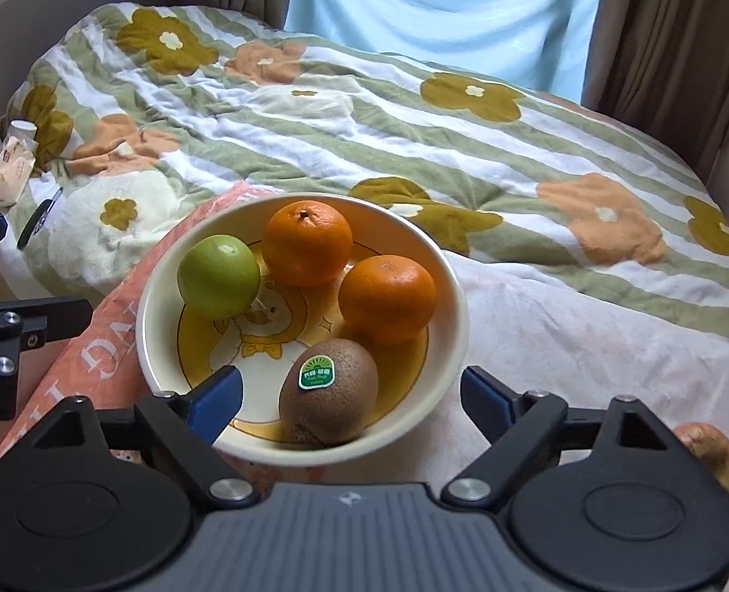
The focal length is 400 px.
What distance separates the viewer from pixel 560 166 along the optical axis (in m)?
0.77

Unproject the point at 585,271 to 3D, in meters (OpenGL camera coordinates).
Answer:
(0.364, 0.037, -0.596)

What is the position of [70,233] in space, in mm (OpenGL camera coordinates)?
(-478, 97, -529)

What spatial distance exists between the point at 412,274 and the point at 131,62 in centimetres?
104.5

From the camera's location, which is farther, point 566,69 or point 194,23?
point 566,69

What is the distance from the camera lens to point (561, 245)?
0.60 meters

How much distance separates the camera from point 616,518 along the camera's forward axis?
1.79 inches

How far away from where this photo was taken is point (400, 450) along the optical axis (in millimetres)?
216

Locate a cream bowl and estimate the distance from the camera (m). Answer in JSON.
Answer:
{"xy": [452, 290], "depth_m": 0.248}

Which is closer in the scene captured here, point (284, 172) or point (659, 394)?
point (659, 394)

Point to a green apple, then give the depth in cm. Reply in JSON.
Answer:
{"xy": [218, 276], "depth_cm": 22.6}

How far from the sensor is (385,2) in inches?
46.17

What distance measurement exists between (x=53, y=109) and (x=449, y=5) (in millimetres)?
1266

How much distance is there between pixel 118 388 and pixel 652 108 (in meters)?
1.55

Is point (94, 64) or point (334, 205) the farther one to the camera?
point (94, 64)

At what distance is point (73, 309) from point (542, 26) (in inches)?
60.08

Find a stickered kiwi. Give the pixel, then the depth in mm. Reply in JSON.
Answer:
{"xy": [330, 398], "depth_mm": 190}

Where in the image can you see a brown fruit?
(708, 447)

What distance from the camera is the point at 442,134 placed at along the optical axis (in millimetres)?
793

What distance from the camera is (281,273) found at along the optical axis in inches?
10.16

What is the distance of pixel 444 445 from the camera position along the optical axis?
219 mm
